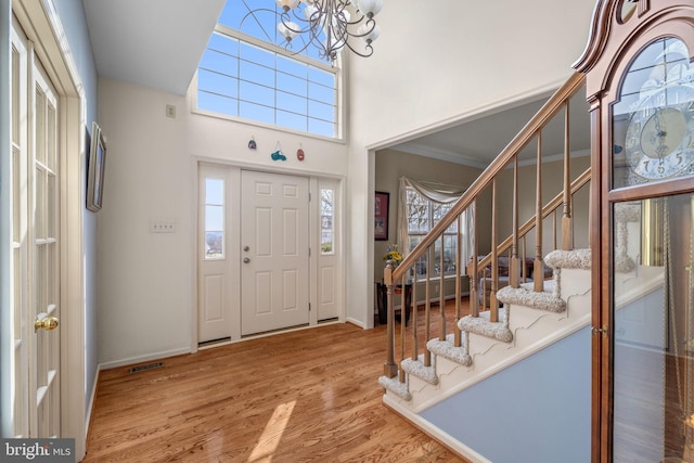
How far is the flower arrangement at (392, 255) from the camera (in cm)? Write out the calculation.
Endpoints: (395, 245), (387, 263)
Actual size ~ 27.3 cm
Size in the image = sqrt((395 - 387)**2 + (263 - 245)**2) = 20 px
Focal length ~ 310 px
Depth = focal length * actual size / size in the image = 310 * 27.3 / 20 = 423.1 cm
